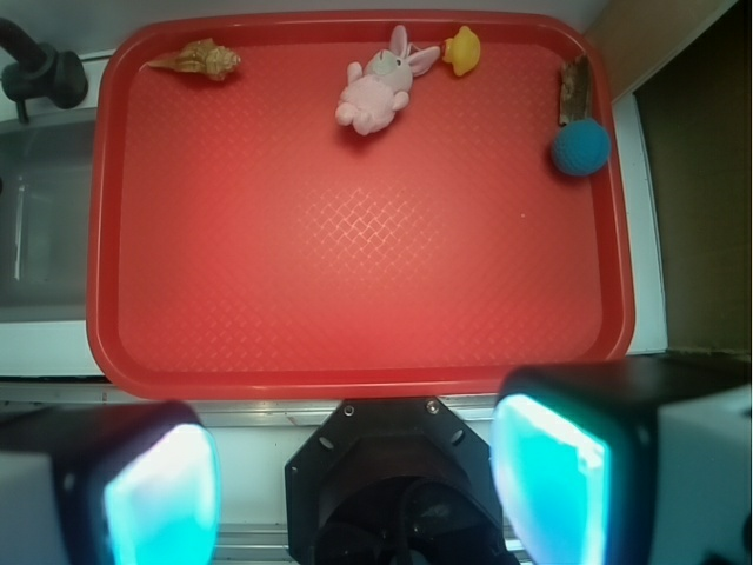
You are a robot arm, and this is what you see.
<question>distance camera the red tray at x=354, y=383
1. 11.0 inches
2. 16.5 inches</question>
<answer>1</answer>
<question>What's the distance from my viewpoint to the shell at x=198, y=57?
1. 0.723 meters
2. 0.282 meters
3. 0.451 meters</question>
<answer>2</answer>
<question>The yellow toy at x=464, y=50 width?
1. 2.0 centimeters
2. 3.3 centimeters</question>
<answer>2</answer>
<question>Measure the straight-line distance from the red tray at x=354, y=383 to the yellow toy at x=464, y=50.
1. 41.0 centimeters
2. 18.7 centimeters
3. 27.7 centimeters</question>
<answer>3</answer>
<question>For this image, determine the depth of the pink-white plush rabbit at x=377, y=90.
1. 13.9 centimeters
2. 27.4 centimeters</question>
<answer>2</answer>
